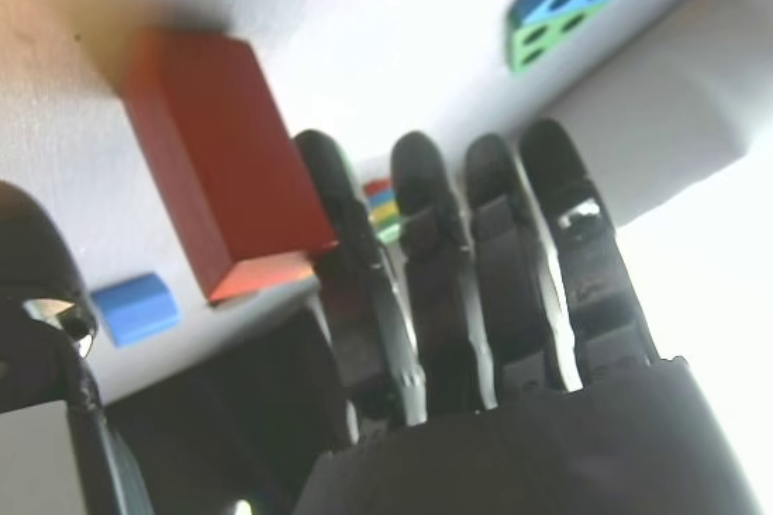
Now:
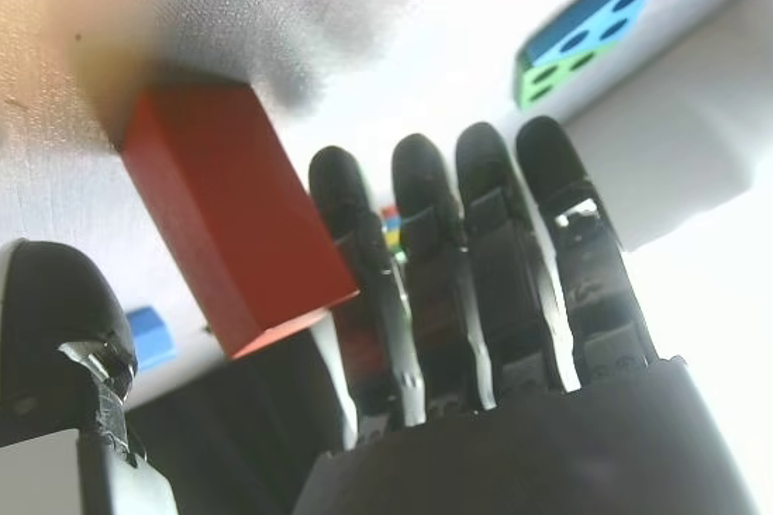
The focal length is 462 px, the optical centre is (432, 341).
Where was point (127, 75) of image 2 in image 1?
[126, 14]
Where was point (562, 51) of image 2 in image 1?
[551, 9]
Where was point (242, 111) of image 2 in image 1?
[235, 54]
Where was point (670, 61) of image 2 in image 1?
[665, 29]
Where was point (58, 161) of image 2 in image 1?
[63, 101]
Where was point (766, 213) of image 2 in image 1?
[761, 180]
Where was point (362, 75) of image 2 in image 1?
[352, 27]
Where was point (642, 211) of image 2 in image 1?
[639, 183]
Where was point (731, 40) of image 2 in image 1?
[725, 6]
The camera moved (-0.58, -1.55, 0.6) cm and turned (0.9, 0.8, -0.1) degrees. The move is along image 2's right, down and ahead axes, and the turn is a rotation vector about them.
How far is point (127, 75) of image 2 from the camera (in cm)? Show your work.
Match in image 1: (126, 14)
Lens distortion: small
With the camera's turn undone = (126, 14) rotated by (-0.9, -0.8, 0.1) degrees = (121, 21)
Parallax in y = 21 - 75 = -54 px
Pixels from centre = 21 - 341 = -320 px
Depth = (focal length * move down - pixels from centre * move ahead) / parallax = (462 * (-1.55) - (-320) * 0.6) / (-54) = (-716.1 - (-192)) / (-54) = -524.1 / (-54) = 9.7 cm
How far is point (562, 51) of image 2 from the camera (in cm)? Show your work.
Match in image 1: (551, 9)
Lens distortion: small
With the camera's turn undone = (551, 9) rotated by (-0.9, -0.8, 0.1) degrees = (543, 21)
Parallax in y = 21 - 51 = -30 px
Pixels from centre = 21 - 341 = -320 px
Depth = (focal length * move down - pixels from centre * move ahead) / parallax = (462 * (-1.55) - (-320) * 0.6) / (-30) = (-716.1 - (-192)) / (-30) = -524.1 / (-30) = 17.5 cm
